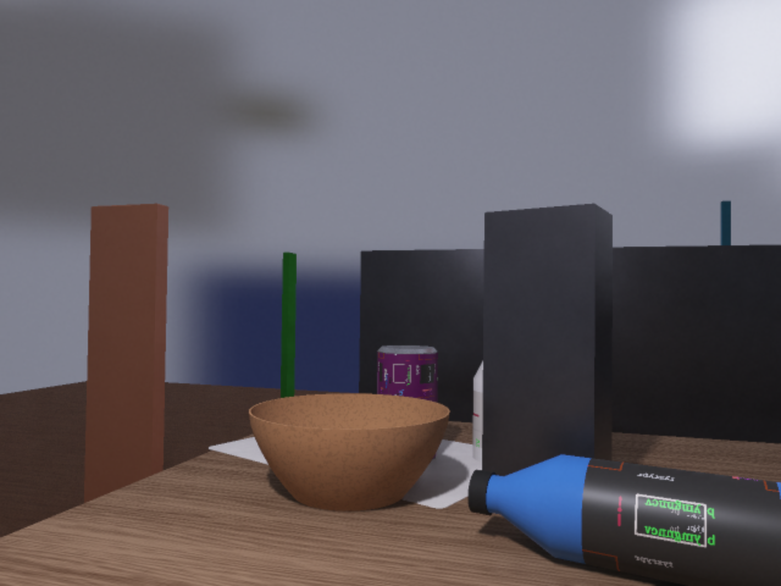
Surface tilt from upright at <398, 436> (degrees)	10
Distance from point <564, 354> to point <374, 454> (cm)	17.8
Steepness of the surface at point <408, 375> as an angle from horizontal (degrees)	90
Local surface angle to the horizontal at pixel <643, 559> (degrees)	65
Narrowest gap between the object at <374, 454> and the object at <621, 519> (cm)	5.3
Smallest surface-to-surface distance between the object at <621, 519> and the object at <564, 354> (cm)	5.4
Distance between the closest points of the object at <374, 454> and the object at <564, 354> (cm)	3.0
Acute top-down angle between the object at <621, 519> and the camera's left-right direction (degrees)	28
